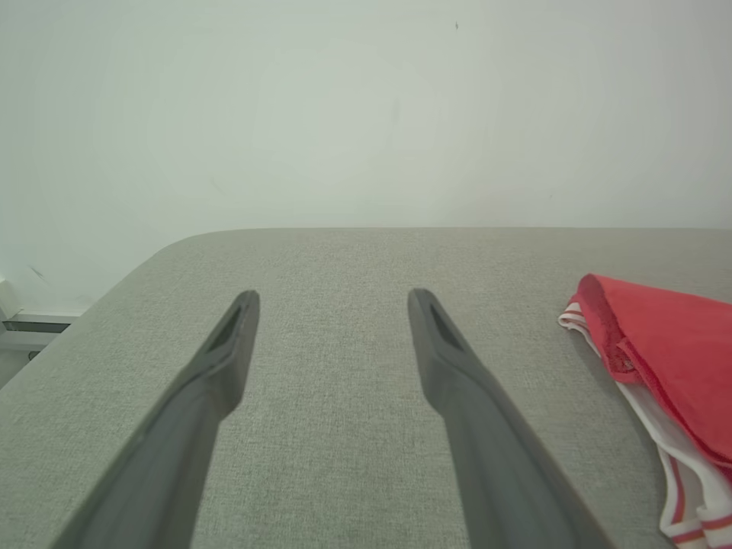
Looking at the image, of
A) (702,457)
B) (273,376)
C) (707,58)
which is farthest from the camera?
(707,58)

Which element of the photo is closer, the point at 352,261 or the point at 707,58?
the point at 352,261

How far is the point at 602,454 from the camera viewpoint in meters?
0.215

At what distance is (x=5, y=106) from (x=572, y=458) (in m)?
0.963

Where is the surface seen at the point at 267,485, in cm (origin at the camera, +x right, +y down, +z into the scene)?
(-5.5, 11.9, 20.0)

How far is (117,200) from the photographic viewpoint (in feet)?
2.241

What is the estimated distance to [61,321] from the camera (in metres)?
0.801

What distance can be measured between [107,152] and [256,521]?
713 millimetres

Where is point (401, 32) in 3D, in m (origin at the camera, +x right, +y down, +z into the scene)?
(0.052, -0.352, 0.556)

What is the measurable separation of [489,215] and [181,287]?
0.526 m

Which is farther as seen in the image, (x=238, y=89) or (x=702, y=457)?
(x=238, y=89)

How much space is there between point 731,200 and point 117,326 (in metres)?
0.930

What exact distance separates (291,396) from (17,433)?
7.60 inches

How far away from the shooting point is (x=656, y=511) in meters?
0.191

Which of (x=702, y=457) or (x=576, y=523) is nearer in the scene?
(x=576, y=523)

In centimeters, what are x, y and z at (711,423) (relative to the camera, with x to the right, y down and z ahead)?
(18.6, 8.0, 20.5)

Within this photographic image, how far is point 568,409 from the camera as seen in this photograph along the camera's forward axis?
0.239 m

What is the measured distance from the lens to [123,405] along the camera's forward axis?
0.794 feet

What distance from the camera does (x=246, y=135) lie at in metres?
0.624

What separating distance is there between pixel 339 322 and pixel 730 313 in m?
0.280

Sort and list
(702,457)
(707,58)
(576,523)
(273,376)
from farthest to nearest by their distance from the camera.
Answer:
1. (707,58)
2. (273,376)
3. (702,457)
4. (576,523)

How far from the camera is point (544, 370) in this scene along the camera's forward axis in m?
0.264

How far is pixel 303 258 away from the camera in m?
0.419
